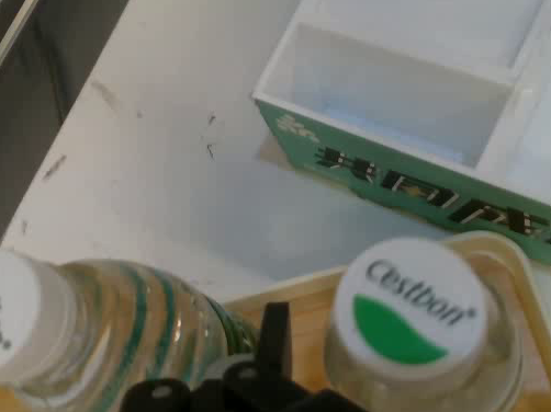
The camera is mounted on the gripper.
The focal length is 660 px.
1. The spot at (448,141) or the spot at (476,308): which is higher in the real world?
the spot at (476,308)
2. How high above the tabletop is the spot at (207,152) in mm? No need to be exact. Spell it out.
zero millimetres
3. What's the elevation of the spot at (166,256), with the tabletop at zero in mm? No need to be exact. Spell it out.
zero millimetres
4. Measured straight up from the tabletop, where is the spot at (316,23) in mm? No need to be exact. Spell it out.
eighty-one millimetres
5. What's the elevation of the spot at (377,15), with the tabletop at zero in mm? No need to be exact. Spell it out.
seventy-nine millimetres
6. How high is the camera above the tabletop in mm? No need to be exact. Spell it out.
three hundred thirty millimetres
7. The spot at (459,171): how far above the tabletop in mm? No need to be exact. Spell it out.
seventy-nine millimetres
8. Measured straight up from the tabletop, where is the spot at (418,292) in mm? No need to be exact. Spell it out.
one hundred ninety-one millimetres
